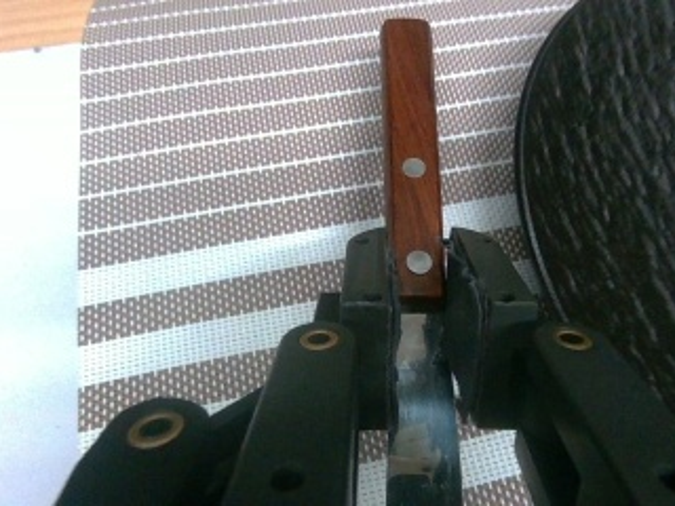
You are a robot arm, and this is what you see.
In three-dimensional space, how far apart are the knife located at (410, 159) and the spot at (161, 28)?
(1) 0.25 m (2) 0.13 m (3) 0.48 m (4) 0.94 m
2
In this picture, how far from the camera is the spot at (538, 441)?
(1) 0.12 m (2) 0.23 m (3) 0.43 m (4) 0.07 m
4
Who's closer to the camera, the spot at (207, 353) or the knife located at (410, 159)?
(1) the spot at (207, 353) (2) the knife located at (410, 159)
2
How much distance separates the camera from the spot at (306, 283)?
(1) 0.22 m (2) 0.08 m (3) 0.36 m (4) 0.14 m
4
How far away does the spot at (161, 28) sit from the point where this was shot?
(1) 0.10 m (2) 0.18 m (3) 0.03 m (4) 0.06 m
2
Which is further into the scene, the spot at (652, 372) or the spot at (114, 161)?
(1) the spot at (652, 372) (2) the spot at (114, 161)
2
